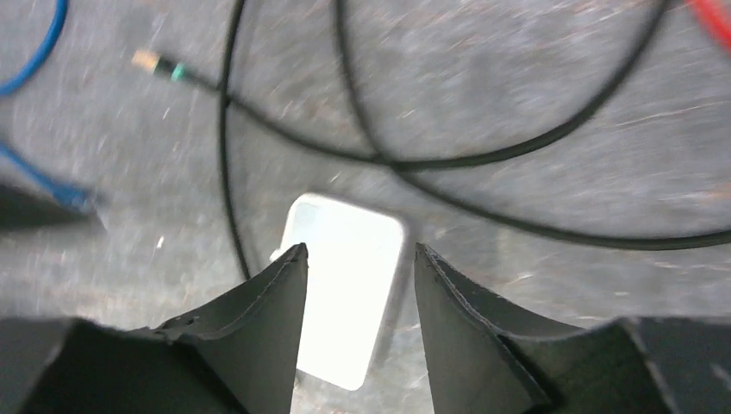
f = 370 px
Answer this for the image: the spot at (650, 190) closer to the camera than the spot at (36, 122)? Return a boolean. -> True
Need depth of the spot at (403, 379) from the camera. [millimetres] Tell me briefly. -> I'd estimate 233 millimetres.
I'm checking: the spot at (396, 321) further than 540 millimetres from the camera? Return a boolean. -> False
Please tell me the depth of the spot at (581, 134) as seen from the camera. [millimetres] Tell me briefly. -> 200 millimetres or so.
what is distance of the spot at (653, 267) to the camera
[millimetres] Tell me briefly. -> Its depth is about 193 millimetres.
How far away from the viewer does the spot at (135, 100) sit, in millimetres? Tell me briefly. -> Depth: 283 millimetres.
